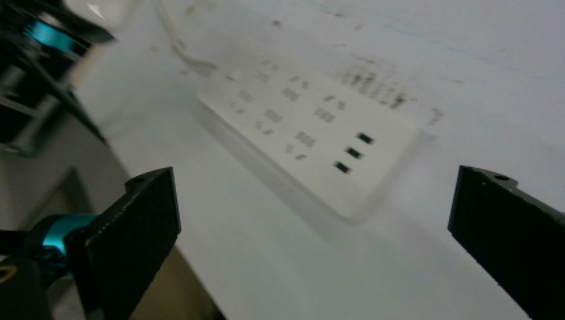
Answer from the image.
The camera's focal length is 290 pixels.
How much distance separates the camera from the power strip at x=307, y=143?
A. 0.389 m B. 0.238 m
B. 0.238 m
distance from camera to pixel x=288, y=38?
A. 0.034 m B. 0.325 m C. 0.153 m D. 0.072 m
B. 0.325 m
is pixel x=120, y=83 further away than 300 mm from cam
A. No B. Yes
B. Yes
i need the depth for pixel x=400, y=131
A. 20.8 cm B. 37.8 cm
A. 20.8 cm
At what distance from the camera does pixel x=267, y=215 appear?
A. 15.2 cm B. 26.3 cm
B. 26.3 cm
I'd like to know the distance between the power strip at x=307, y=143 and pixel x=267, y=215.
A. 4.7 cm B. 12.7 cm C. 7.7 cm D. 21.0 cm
C. 7.7 cm
